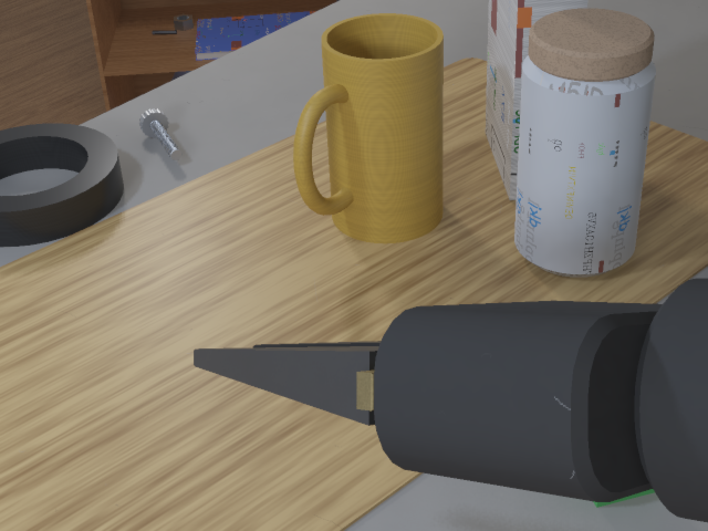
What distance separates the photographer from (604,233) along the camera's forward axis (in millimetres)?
584

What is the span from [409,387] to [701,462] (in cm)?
7.2

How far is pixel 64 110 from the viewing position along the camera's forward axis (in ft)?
7.560

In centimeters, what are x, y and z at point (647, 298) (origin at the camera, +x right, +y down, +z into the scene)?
(15.4, 1.7, 58.8)

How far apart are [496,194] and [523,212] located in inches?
3.28

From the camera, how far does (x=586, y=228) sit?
581 mm

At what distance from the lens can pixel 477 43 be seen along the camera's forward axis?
0.877 meters

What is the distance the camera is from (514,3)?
61.3 cm

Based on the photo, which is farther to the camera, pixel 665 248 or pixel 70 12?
pixel 70 12

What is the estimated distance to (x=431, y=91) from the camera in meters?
0.601

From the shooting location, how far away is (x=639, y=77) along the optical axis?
0.546m

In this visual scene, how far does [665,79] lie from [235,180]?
0.328 m

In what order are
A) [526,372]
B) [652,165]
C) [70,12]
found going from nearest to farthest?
[526,372] → [652,165] → [70,12]

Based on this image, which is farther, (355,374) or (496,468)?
(355,374)

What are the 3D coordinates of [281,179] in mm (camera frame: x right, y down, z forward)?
(-46, -54, 708)

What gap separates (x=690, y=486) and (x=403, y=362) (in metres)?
0.075

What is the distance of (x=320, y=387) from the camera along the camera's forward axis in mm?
323
